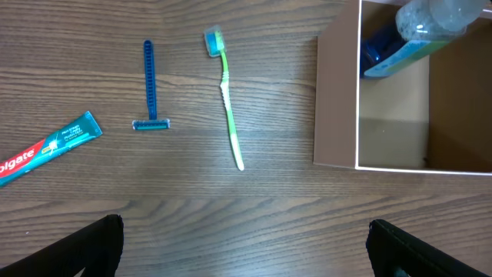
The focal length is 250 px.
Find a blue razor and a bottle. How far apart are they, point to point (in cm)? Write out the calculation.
Blue razor: pixel (152, 124), depth ≈ 30.6 cm
Bottle: pixel (431, 21), depth ≈ 24.0 cm
Gap across the image ≈ 31.0 cm
Depth gap = 30.6 - 24.0 = 6.6 cm
Total distance = sqrt(gap across the image^2 + depth gap^2) = sqrt(31.0^2 + 6.6^2) = 31.7 cm
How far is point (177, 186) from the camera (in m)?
0.32
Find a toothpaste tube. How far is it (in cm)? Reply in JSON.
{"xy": [81, 131], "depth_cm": 29.5}
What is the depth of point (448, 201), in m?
0.38
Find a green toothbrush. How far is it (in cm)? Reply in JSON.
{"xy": [214, 39], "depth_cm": 32.3}
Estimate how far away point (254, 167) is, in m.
0.33
